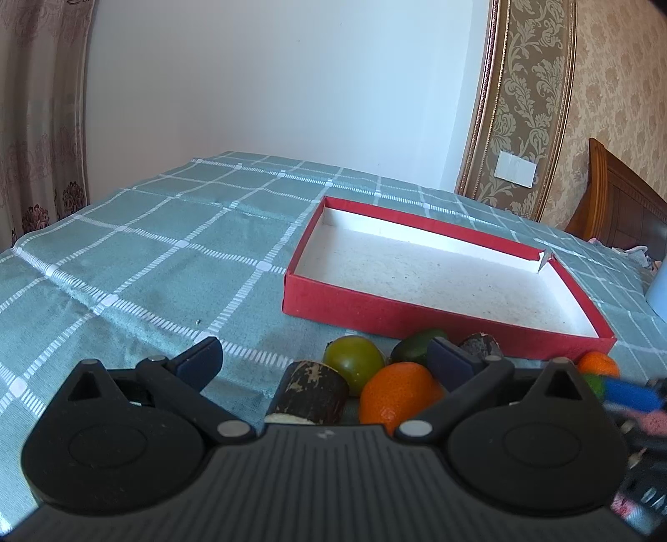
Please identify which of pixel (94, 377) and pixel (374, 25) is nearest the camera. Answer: Pixel (94, 377)
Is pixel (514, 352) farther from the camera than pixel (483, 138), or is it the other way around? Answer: Pixel (483, 138)
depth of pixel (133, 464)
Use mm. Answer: Roughly 42 mm
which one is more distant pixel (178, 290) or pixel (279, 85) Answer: Pixel (279, 85)
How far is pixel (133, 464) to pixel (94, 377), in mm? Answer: Roughly 45 mm
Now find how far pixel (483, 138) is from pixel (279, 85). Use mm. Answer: Roughly 610 mm
